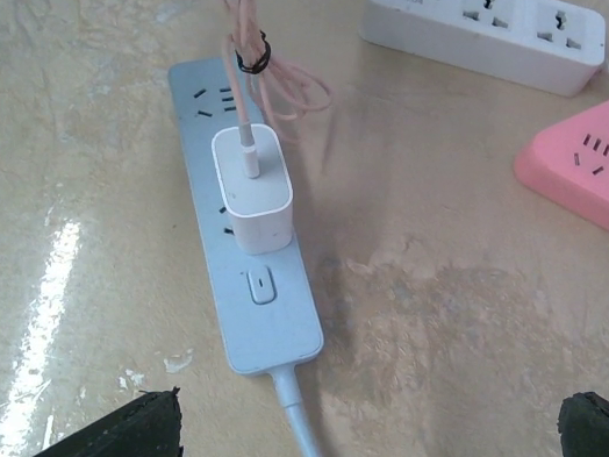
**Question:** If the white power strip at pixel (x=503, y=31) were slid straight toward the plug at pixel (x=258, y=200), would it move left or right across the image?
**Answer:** left

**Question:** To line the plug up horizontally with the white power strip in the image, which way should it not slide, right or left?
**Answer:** left

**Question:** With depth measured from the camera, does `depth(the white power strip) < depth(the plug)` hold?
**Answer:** no

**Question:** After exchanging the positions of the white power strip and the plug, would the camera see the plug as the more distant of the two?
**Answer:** yes

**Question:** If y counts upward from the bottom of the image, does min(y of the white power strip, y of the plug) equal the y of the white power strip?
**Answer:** no

